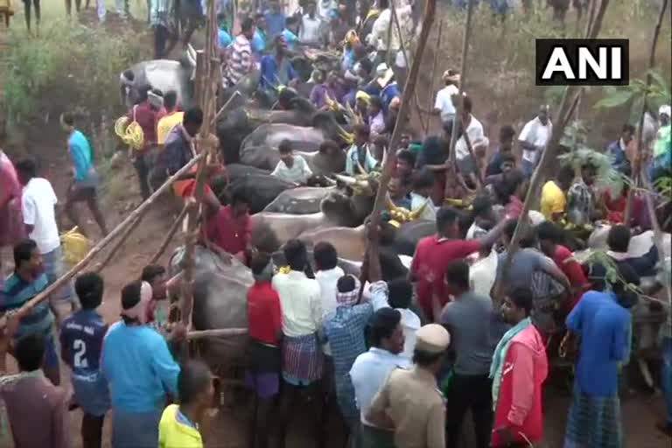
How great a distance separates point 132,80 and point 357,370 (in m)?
7.99

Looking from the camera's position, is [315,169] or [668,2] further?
[315,169]

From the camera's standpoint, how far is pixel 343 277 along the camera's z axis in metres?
5.49

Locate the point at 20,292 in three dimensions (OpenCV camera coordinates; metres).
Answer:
(-2.01, 0.44, 5.79)

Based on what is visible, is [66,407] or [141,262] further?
[141,262]

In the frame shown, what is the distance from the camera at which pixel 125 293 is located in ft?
15.1

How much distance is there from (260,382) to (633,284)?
2.29 meters

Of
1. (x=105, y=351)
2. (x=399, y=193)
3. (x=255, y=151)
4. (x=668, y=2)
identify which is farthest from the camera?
(x=255, y=151)

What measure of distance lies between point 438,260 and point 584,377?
1147 mm

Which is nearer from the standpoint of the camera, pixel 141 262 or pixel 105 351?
pixel 105 351

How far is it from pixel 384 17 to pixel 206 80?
7.81m

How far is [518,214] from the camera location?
254 inches

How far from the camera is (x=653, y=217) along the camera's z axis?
12.0 ft

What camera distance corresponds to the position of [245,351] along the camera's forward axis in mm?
5926

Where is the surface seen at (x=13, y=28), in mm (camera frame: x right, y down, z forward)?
(-4644, -2817, 13117)

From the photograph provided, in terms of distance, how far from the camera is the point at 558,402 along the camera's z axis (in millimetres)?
6410

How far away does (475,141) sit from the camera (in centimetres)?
900

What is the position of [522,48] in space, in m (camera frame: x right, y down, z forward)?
(2.81, -2.64, 13.70)

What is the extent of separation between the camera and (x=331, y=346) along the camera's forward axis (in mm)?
5293

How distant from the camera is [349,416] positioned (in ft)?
17.2

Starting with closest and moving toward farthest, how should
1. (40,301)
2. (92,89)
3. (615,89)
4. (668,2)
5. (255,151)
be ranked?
(668,2) < (615,89) < (40,301) < (255,151) < (92,89)

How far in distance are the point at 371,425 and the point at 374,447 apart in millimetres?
138

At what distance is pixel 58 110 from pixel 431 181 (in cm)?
697
